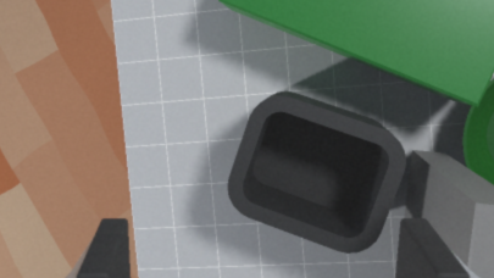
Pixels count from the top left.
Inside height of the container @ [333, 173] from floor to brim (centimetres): 4.9cm
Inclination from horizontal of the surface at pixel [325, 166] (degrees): 0°
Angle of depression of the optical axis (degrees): 80°
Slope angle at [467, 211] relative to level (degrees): 90°
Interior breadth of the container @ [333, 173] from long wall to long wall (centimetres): 4.8cm
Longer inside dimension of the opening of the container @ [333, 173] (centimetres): 6.2cm
